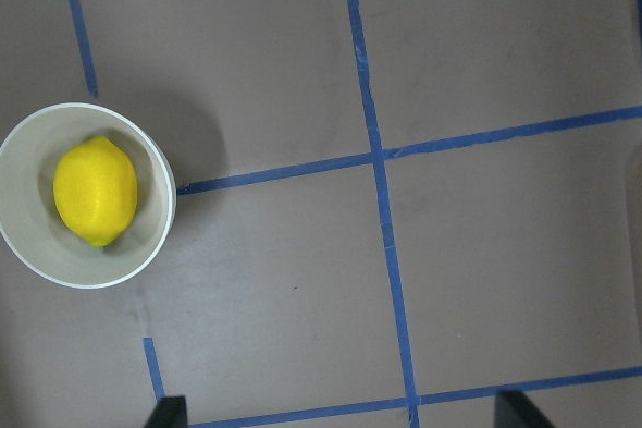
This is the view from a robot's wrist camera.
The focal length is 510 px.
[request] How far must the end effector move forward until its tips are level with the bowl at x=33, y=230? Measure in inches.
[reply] approx. 11.1 inches
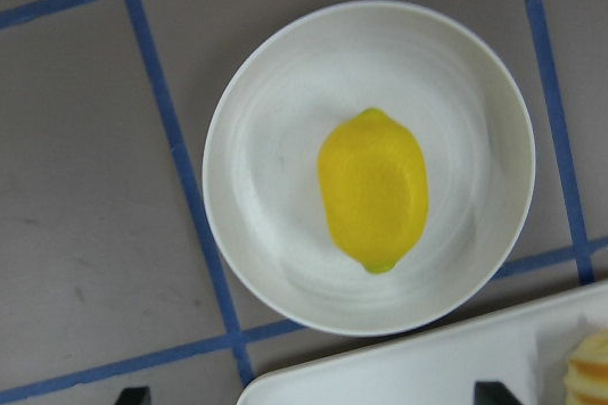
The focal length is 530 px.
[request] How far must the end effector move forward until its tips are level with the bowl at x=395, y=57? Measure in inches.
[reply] approx. 6.9 inches
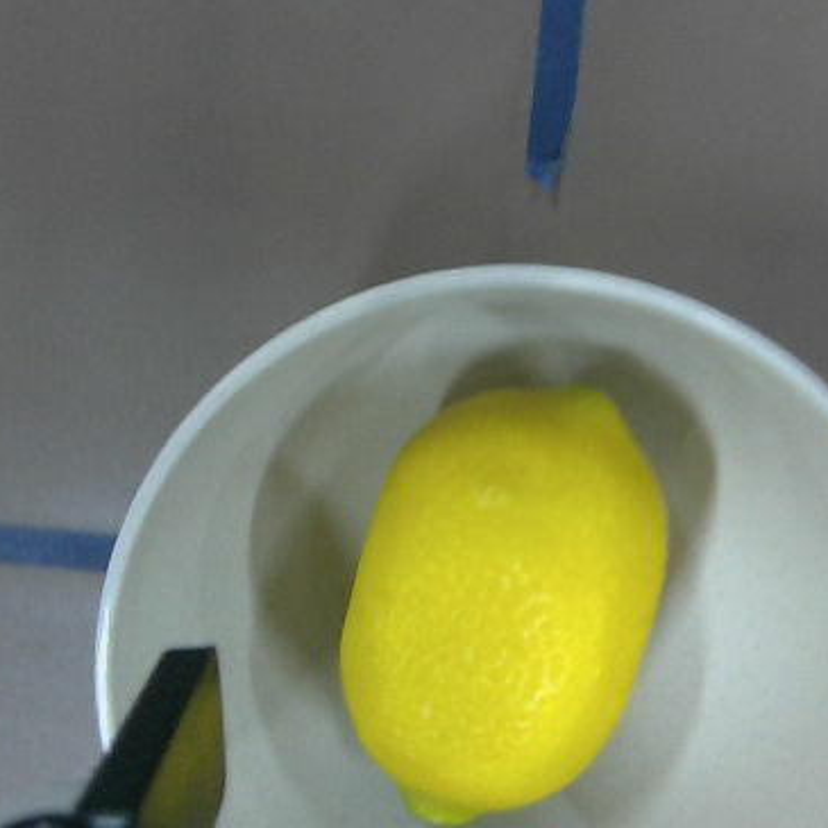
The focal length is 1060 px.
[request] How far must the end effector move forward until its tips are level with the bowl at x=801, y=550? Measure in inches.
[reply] approx. 2.2 inches
